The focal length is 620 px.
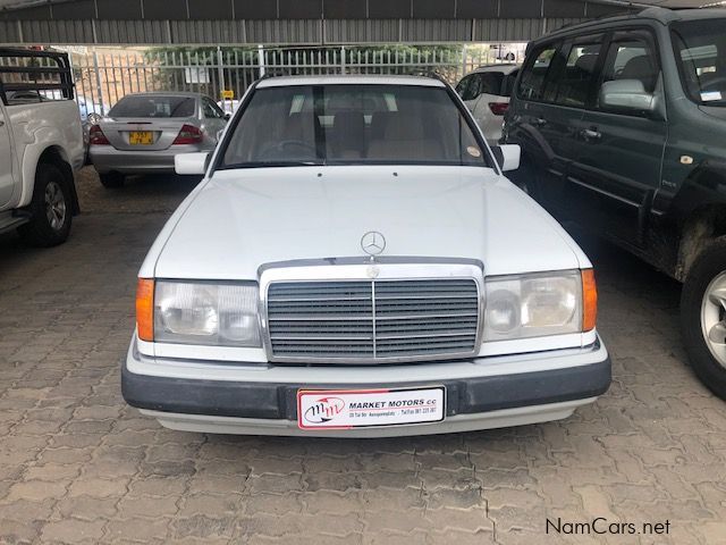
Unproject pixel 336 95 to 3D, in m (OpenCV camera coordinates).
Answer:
(-0.16, -1.06, 3.76)

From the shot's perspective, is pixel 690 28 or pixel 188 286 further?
pixel 690 28

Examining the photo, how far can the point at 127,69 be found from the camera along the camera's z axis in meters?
15.7

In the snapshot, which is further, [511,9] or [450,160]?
[511,9]

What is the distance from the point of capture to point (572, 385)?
232 centimetres

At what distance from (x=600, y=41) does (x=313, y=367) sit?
3521 millimetres

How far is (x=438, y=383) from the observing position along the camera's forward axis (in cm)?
223

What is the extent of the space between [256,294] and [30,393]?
1819mm

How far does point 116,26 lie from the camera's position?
14.6m

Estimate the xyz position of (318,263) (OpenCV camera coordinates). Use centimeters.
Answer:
(-16, -3, 225)

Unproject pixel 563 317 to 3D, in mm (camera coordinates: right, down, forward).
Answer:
(774, 173, 2416)

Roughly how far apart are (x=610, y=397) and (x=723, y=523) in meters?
0.95

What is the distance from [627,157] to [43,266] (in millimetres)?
4856

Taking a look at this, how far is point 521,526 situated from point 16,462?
7.02 feet

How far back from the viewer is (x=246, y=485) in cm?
258

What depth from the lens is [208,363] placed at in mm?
2322

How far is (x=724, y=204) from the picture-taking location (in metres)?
3.09

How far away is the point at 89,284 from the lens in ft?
16.6

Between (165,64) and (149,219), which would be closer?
(149,219)

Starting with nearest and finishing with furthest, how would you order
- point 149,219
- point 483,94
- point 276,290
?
point 276,290 < point 149,219 < point 483,94

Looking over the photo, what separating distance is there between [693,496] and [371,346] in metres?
1.43

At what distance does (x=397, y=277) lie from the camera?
7.35 ft

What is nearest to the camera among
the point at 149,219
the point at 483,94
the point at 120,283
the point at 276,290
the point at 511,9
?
the point at 276,290
